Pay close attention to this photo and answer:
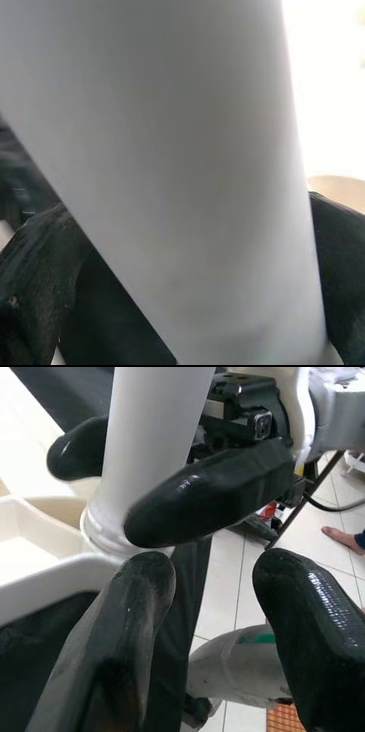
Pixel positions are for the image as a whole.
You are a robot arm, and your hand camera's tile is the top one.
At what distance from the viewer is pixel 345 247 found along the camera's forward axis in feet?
0.215

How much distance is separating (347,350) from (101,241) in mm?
54

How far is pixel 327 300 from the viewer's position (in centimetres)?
6.7

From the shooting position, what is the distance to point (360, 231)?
0.217 feet

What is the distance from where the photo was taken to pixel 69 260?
7.1 centimetres

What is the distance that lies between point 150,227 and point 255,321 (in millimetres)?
29

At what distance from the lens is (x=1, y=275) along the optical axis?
57 mm

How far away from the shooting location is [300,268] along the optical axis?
65mm

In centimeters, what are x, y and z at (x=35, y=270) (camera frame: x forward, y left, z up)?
(6.1, 3.0, -1.8)

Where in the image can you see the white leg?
[166, 175]

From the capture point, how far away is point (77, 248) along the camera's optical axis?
75mm

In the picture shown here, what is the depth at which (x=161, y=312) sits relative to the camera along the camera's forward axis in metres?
0.065

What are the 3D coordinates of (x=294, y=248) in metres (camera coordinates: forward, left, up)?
(0.063, -0.022, -0.013)

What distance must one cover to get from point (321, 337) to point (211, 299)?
0.102 ft

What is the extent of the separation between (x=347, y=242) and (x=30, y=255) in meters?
0.066
